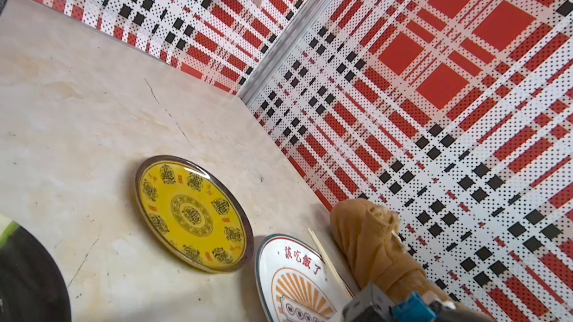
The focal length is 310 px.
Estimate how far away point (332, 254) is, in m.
0.54
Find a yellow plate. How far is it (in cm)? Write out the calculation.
Location: (193, 214)
Opposite edges: (142, 163), (242, 263)
Span in pixels = √((242 - 142)² + (263 - 163)²) = 141 px
Actual span ≈ 14.5 cm
Distance from the camera = focal length · actual span / span in pixels = 310 · 14.5 / 141 = 31.9 cm
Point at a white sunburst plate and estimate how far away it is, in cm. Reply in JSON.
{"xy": [301, 295], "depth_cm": 37.5}
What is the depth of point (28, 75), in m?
0.33
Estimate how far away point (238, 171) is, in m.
0.52
